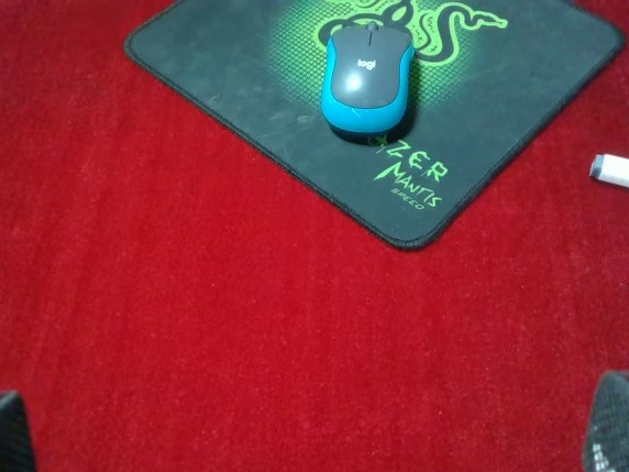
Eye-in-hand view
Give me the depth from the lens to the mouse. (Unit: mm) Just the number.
418
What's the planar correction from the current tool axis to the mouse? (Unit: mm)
right: 50; up: 23
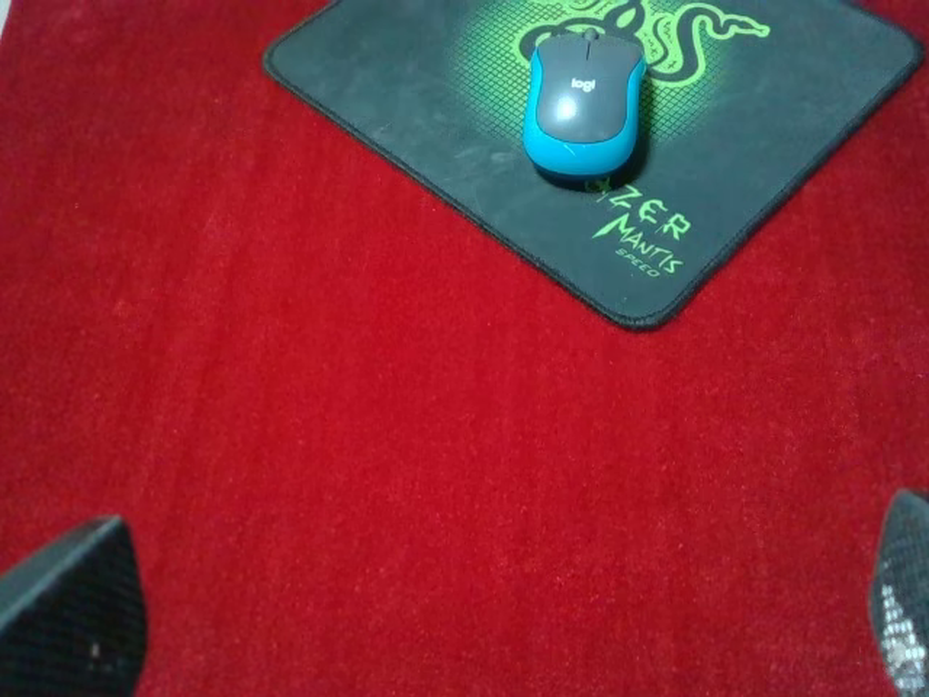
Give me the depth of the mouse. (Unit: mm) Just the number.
417
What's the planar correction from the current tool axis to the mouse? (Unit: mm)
right: 51; up: 22
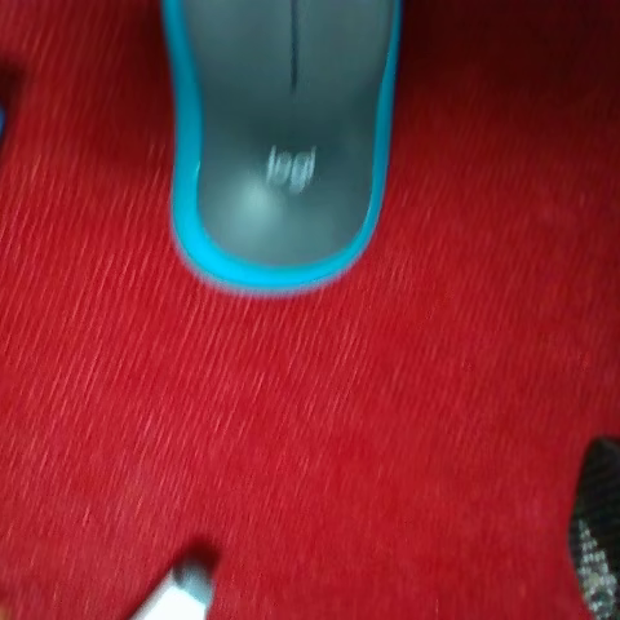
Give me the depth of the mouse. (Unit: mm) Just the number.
179
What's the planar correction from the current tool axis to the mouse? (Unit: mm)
right: 13; up: 44
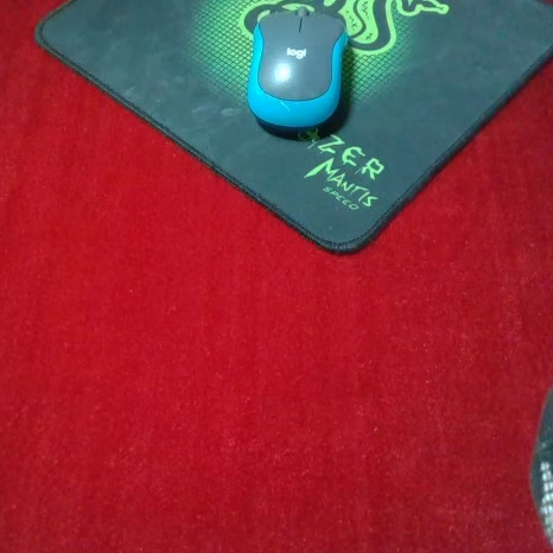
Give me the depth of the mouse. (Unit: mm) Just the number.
417
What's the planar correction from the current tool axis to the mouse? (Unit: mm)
right: 50; up: 20
